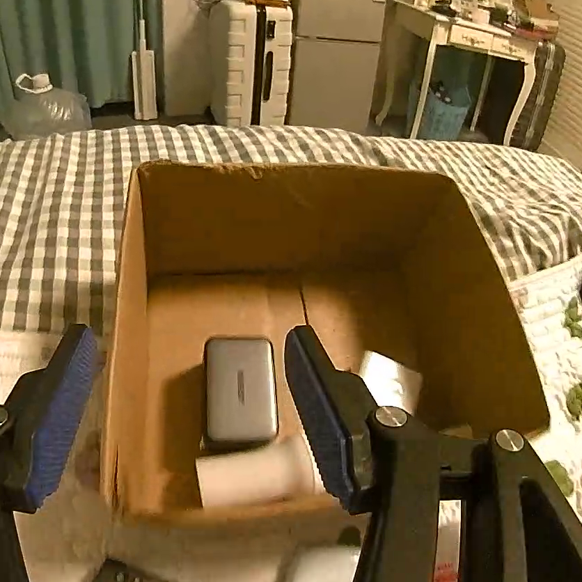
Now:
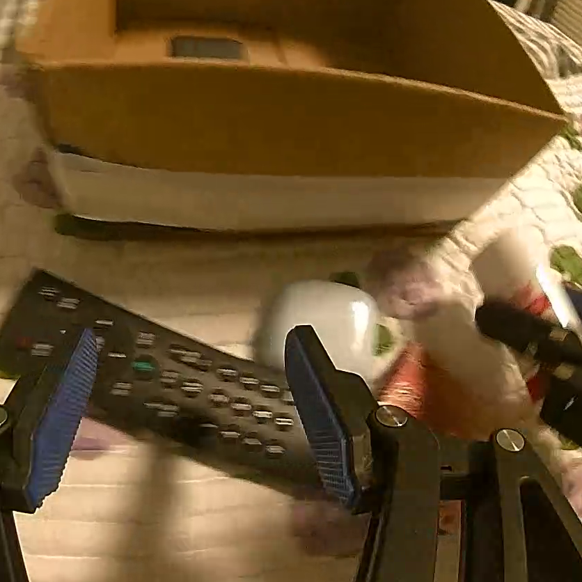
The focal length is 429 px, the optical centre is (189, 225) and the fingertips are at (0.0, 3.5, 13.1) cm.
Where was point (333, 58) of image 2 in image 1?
[353, 308]
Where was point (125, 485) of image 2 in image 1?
out of view
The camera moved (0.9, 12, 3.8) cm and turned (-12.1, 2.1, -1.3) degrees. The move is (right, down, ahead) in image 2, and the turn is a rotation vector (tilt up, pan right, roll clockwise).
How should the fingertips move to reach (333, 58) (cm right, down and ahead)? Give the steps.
Same point in image 1: (353, 308)
Lens distortion: too large to triangulate
Estimated depth ≈ 28.2 cm
Right of the camera ≈ 10.5 cm
Down from the camera ≈ -12.1 cm
From the fingertips = (right, down, depth) - fingertips = (10.5, -12.1, 28.2) - (0.0, 3.5, 13.1) = (10.5, -15.6, 15.1) cm
Is that point where the fingertips would close? no
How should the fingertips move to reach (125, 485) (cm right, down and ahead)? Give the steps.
Same point in image 1: out of view, so can't triangulate
Estimated depth ≈ 13.9 cm
Right of the camera ≈ -2.4 cm
Down from the camera ≈ 9.8 cm
From the fingertips = (right, down, depth) - fingertips = (-2.4, 9.8, 13.9) - (0.0, 3.5, 13.1) = (-2.4, 6.3, 0.8) cm
Is that point where the fingertips would close? no
